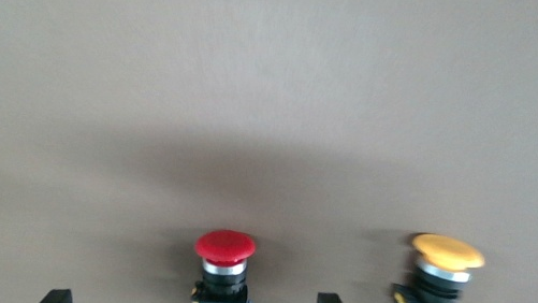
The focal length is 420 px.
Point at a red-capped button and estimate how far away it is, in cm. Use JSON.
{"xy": [224, 247], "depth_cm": 26.7}
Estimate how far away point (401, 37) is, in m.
0.265
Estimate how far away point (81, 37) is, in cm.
27.8
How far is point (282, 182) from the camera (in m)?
0.282
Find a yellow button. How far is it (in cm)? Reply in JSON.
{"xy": [446, 253], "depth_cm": 25.6}
